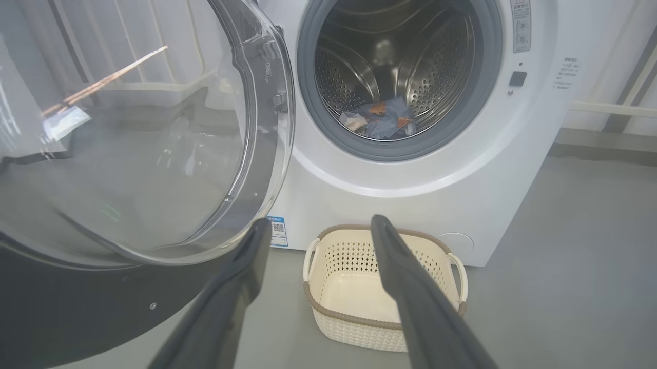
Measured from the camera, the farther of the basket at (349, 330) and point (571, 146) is point (571, 146).
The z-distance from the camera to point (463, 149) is 18 in.
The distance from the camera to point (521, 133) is 16 in.
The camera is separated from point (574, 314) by 20 in.
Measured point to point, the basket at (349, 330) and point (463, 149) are 15 in apart.
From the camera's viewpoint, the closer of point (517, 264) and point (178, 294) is point (178, 294).
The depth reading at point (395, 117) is 23 in.
